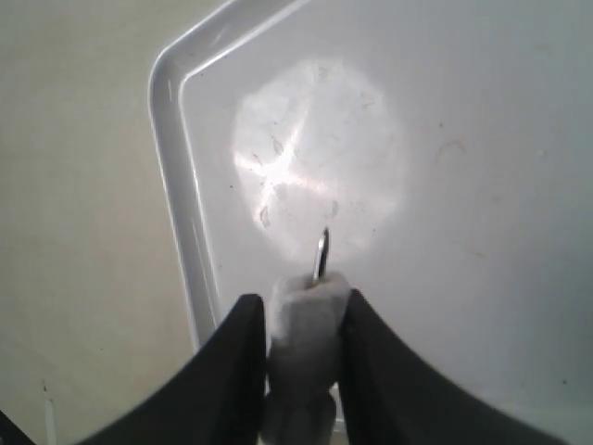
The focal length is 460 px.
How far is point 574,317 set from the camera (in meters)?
0.14

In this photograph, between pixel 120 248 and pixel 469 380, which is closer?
pixel 469 380

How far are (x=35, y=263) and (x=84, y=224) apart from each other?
0.11 meters

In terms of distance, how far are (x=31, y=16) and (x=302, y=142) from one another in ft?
1.00

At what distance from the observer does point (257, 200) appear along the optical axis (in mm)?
225

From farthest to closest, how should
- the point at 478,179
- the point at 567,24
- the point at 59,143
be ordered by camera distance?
the point at 59,143
the point at 478,179
the point at 567,24

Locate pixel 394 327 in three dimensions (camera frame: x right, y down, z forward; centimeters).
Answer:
(3.9, 4.9, 18.0)

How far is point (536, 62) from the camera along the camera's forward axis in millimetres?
141

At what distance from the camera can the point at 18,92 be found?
40.7 cm

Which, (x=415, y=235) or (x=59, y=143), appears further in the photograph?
(x=59, y=143)

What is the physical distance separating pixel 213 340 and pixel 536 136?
0.11m

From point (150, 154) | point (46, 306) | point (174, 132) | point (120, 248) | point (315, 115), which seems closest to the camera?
point (315, 115)

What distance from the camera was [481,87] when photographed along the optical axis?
0.15 metres

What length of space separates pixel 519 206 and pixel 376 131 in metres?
0.06

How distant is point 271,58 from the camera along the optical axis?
210mm

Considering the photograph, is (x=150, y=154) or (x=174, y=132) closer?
(x=174, y=132)

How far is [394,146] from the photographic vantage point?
174 millimetres

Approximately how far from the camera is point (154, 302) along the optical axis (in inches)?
11.61

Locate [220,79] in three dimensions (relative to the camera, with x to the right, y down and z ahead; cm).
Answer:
(-3.8, -6.4, 23.4)

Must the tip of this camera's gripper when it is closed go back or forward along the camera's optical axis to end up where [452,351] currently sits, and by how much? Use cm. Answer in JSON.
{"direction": "forward", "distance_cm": 4.6}

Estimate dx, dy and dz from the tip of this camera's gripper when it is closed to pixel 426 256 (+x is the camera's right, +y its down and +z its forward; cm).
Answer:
(4.7, -1.4, 4.9)

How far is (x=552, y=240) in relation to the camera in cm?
14.2

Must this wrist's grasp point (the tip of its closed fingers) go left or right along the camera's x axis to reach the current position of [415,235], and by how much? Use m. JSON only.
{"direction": "right", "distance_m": 0.044}

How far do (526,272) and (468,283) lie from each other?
0.064 feet

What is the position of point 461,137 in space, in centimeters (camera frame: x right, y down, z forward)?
(5.7, -2.3, 15.7)

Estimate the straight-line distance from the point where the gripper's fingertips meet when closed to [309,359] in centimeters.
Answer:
2.3

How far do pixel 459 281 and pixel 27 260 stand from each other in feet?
1.34
